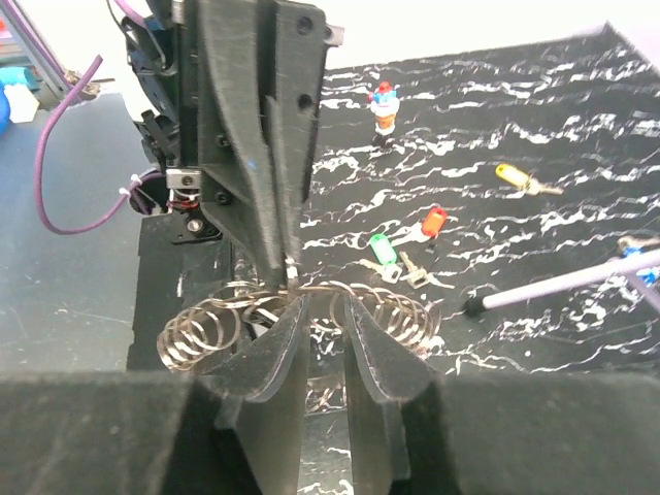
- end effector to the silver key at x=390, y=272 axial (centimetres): 22
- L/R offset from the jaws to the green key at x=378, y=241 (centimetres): 6 to the right
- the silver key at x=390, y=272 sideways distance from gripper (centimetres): 7 to the right
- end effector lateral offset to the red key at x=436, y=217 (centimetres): 14 to the right
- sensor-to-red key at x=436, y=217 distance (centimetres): 54
